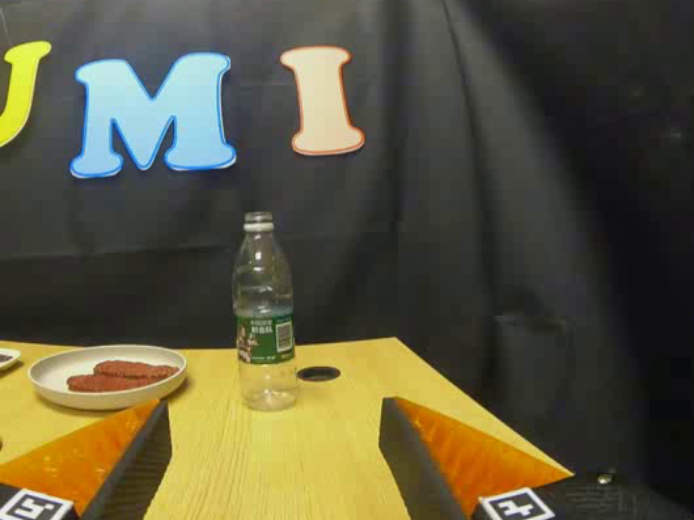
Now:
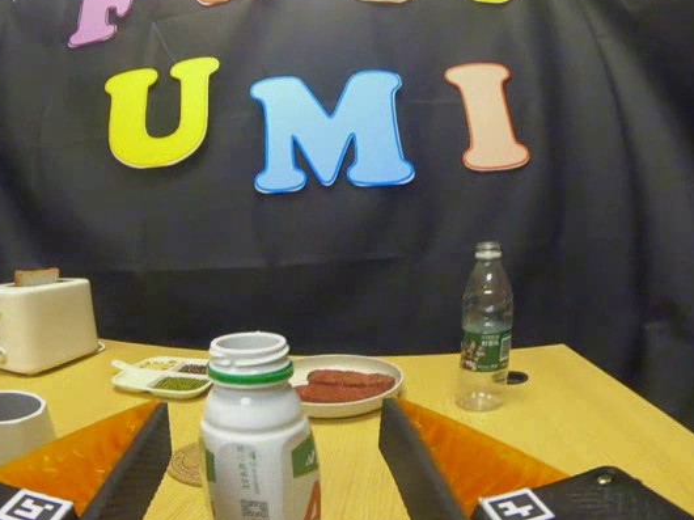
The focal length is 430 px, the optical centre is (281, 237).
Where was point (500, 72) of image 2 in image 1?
[340, 55]
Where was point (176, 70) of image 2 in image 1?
[10, 54]
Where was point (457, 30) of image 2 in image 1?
[302, 14]
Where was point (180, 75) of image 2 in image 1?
[12, 59]
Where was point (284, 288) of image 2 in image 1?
[99, 278]
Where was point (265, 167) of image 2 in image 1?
[82, 150]
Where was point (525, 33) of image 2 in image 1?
[375, 17]
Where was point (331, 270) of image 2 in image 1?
[143, 259]
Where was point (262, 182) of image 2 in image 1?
[78, 167]
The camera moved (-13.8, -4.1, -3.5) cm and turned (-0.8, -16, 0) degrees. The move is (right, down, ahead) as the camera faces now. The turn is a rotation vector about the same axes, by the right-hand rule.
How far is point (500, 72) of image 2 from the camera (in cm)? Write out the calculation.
In image 1: (340, 55)
Lens distortion: too large to triangulate
Depth ≈ 80.3 cm
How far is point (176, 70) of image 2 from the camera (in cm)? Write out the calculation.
In image 1: (10, 54)
Lens distortion: too large to triangulate
Depth ≈ 94.2 cm
